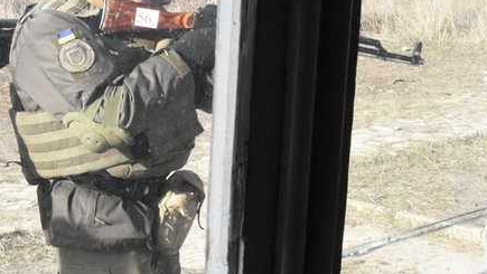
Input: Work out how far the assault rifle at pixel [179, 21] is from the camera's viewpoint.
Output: 3.33 metres
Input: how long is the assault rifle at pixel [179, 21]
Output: 0.99 metres
